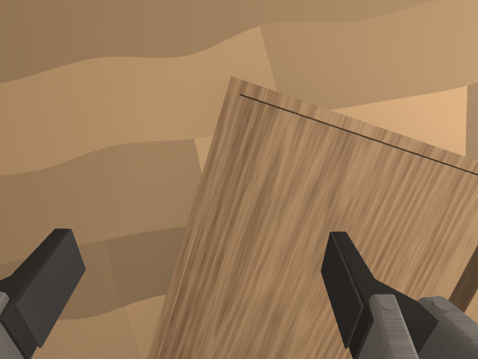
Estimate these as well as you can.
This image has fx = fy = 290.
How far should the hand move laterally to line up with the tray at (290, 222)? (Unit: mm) 49 mm to the right
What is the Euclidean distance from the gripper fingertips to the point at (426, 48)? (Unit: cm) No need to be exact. About 18 cm
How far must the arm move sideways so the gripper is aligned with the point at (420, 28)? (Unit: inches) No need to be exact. 5 in to the right
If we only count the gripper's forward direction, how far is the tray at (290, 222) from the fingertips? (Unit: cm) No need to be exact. About 7 cm
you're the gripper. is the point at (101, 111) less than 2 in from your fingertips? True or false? False
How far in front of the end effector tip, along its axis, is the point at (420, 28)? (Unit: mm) About 112 mm
